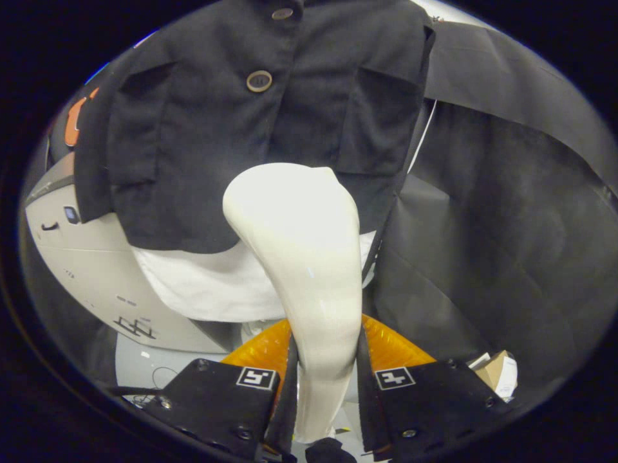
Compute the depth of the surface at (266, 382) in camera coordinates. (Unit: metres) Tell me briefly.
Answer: About 0.056 meters.
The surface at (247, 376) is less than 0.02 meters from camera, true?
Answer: no
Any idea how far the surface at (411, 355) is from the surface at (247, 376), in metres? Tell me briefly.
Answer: They're about 0.076 meters apart.
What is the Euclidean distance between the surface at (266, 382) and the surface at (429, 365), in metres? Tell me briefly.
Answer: I get 0.068 meters.
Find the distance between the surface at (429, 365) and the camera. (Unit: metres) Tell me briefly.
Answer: Around 0.058 meters.
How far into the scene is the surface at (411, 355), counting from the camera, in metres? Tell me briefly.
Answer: Depth: 0.074 meters.
